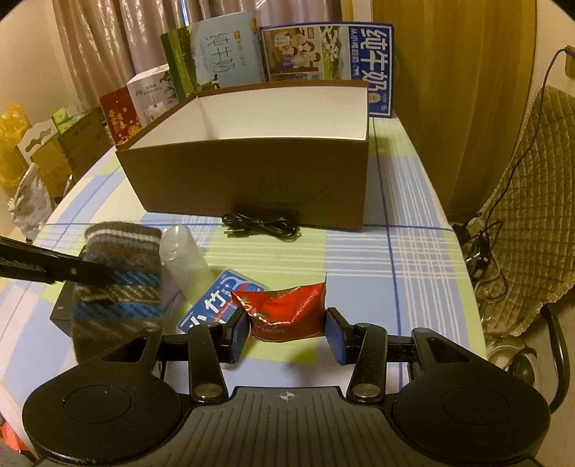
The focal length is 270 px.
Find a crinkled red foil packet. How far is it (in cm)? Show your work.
Pixel: (288, 311)
Opposite edges: (278, 290), (282, 342)
Apparent size = √((282 - 278)² + (342 - 290)²) = 52 px
True size ≈ 2.7 cm
Depth = focal length · true size / apparent size = 270 · 2.7 / 52 = 14.0 cm
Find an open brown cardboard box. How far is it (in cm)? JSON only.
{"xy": [252, 180], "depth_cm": 29.7}
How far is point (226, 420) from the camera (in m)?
0.047
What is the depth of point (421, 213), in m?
0.324
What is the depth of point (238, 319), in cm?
11.4
